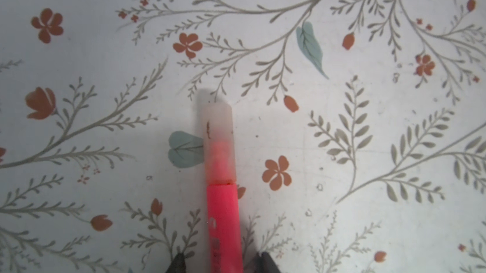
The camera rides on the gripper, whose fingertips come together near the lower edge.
Input: The translucent pale pen cap at (216, 112): how far above or below the gripper axis, as the wrist camera sees it? Measure in centimetres.
Output: up: 5.8 cm
Input: How much further along its pointing direction must the tool tip go to reach the level of the translucent pale pen cap at (216, 112)? Measure in centimetres.
Output: 4.1 cm
Input: Gripper pointing at the pink-red marker pen at (224, 224) with under 1 cm of offset from its axis? Return a boolean.
Output: false
